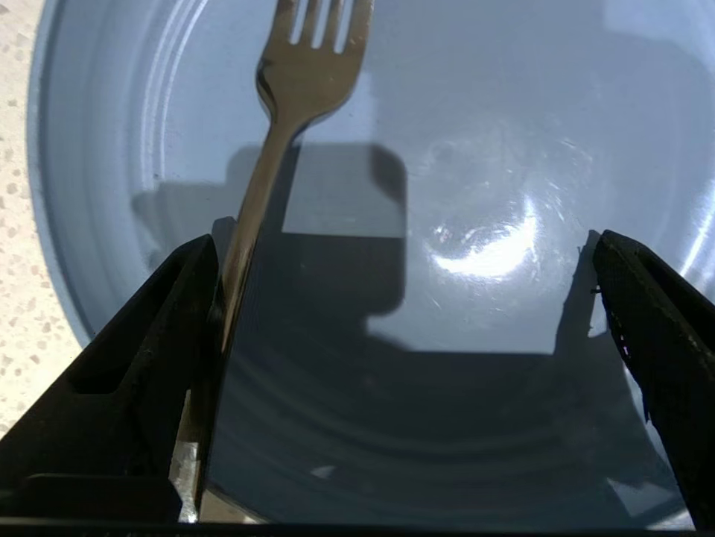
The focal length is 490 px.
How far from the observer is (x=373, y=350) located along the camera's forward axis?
13.6 cm

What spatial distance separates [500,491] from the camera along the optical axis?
13.1 centimetres

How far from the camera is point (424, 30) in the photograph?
130mm

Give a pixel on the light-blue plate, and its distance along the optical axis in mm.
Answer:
(551, 112), 131 mm

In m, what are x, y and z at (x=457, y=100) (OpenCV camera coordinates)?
(0.027, -0.045, 0.132)

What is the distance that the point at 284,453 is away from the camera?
134 millimetres

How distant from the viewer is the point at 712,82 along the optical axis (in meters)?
0.13

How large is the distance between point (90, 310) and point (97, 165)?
38mm

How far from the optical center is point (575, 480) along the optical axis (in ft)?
0.43

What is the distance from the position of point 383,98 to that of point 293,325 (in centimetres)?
6.7

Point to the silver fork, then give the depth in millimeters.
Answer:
(297, 82), 131 millimeters

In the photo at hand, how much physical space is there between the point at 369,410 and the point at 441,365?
2.4cm

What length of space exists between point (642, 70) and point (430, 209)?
66mm

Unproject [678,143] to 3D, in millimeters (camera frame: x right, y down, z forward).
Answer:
(86, -33, 129)

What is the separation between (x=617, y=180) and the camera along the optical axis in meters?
0.13

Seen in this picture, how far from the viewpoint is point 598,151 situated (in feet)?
0.43
